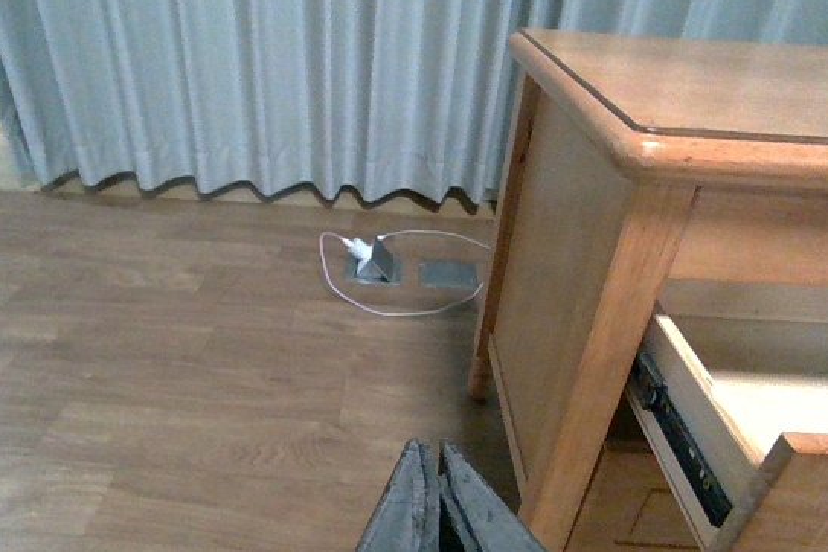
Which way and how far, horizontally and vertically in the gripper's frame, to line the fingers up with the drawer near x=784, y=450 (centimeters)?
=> right by 18.1 / down by 10.6
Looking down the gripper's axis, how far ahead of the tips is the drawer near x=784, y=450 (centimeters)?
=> 13.3
